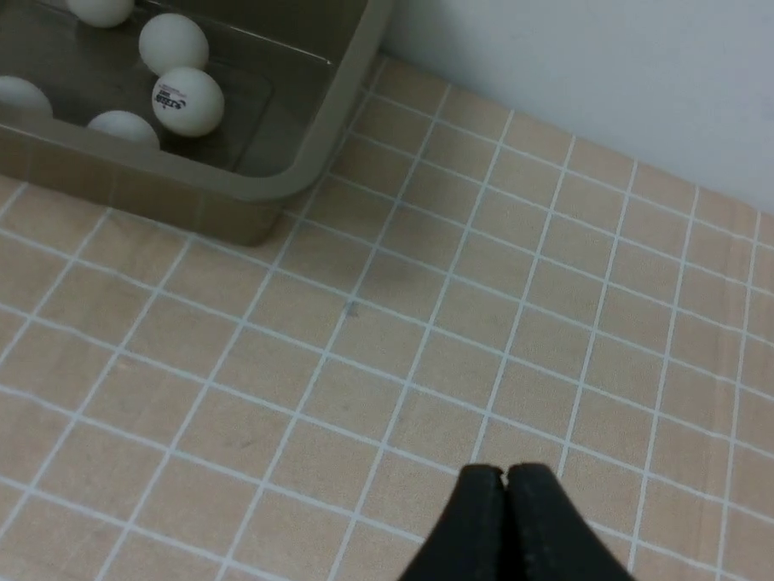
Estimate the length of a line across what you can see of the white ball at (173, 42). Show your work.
Real size ≈ 4.0 cm
Edge pixels: (138, 48), (205, 38)
Apparent size = sqrt((205 - 138)^2 + (48 - 38)^2) = 68 px
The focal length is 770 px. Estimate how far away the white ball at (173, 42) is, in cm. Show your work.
Depth = focal length * real size / apparent size = 770 * 4.0 / 68 = 45.3 cm
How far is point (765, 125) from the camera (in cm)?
50.6
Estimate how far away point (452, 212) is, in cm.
49.3
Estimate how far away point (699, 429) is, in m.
0.456
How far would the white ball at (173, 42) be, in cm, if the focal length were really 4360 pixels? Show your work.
Depth = focal length * real size / apparent size = 4360 * 4.0 / 68 = 256.5 cm
